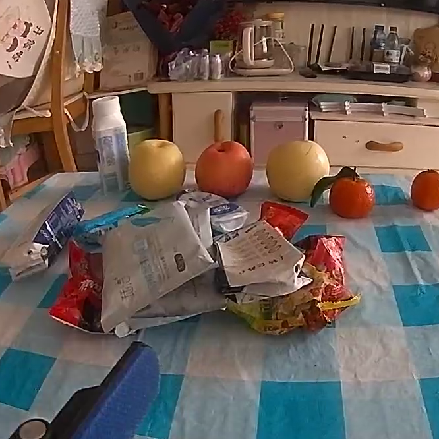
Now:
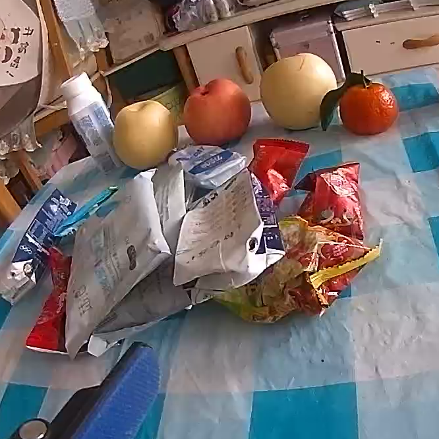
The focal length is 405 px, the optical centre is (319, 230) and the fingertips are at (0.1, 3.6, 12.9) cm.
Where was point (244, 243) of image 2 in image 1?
[291, 267]
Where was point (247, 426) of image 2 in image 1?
[257, 403]
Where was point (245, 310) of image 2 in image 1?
[258, 321]
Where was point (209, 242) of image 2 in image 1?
[252, 263]
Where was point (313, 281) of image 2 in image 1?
[319, 307]
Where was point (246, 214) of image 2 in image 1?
[283, 250]
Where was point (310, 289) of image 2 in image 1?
[318, 312]
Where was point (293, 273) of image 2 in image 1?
[305, 299]
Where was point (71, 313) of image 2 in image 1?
[111, 295]
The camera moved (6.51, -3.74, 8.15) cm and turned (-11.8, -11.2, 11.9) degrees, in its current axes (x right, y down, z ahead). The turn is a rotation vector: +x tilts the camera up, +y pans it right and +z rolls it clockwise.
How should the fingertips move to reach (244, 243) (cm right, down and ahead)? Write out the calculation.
Match in image 1: (291, 267)
Lens distortion: small
Without the rotation = (291, 267) rotated by (11.8, 11.2, -11.9) degrees = (370, 180)
Disparity in x = 370 - 244 = 126 px
Pixels from centre = 370 - 319 = 51 px
Depth = (focal length * move right - pixels from centre * move ahead) / disparity = (405 * 6.51 - 51 * 8.15) / 126 = (2636.55 - 415.65) / 126 = 2220.9 / 126 = 17.6 cm
Right of the camera = (x - centre x) * depth / focal length = (244 - 319) * 17.6 / 405 = -3.3 cm
Down from the camera = (y - centre y) * depth / focal length = (243 - 230) * 17.6 / 405 = 0.6 cm
From the fingertips = (right, down, depth) - fingertips = (-3.3, 0.6, 17.6) - (0.1, 3.6, 12.9) = (-3.4, -3.0, 4.7) cm
Would the fingertips close on that exact spot? no
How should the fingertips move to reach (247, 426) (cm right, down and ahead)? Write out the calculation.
Match in image 1: (257, 403)
Lens distortion: noticeable, but triangulation still works here
Without the rotation = (257, 403) rotated by (11.8, 11.2, -11.9) degrees = (364, 311)
Disparity in x = 364 - 247 = 117 px
Pixels from centre = 364 - 319 = 45 px
Depth = (focal length * move right - pixels from centre * move ahead) / disparity = (405 * 6.51 - 45 * 8.15) / 117 = (2636.55 - 366.75) / 117 = 2269.8 / 117 = 19.4 cm
Right of the camera: about -3.8 cm
Down from the camera: about 10.4 cm
From the fingertips = (right, down, depth) - fingertips = (-3.8, 10.4, 19.4) - (0.1, 3.6, 12.9) = (-3.9, 6.8, 6.5) cm
Would the fingertips close on that exact spot? no
